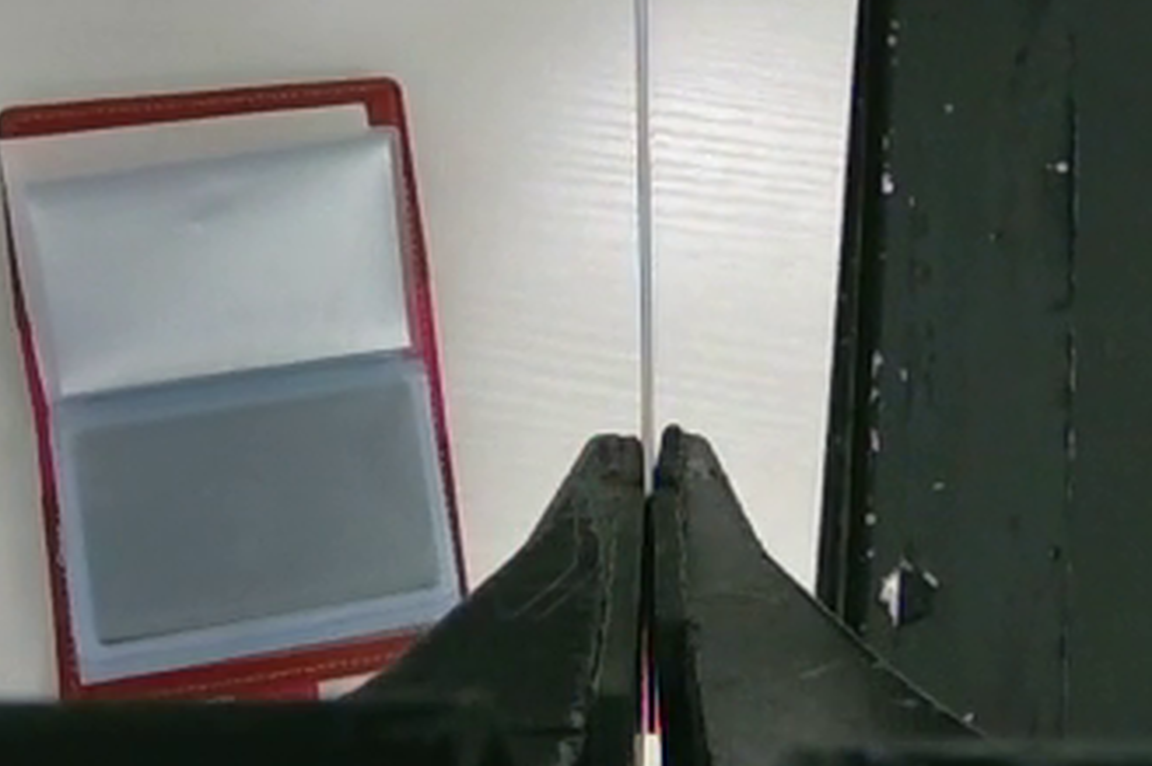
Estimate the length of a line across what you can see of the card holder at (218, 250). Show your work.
Actual size ~ 10.0 cm
Edge pixels: (38, 416), (434, 372)
Size in the image = sqrt((434 - 38)**2 + (416 - 372)**2) = 398 px
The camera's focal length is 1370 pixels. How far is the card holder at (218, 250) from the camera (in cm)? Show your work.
Distance = focal length * actual size / size in the image = 1370 * 10.0 / 398 = 34.4 cm
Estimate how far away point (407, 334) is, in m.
0.367
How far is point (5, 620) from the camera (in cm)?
34.3
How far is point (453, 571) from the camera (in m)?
0.360
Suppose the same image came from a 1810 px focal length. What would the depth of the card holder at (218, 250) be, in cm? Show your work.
Distance = focal length * actual size / size in the image = 1810 * 10.0 / 398 = 45.5 cm
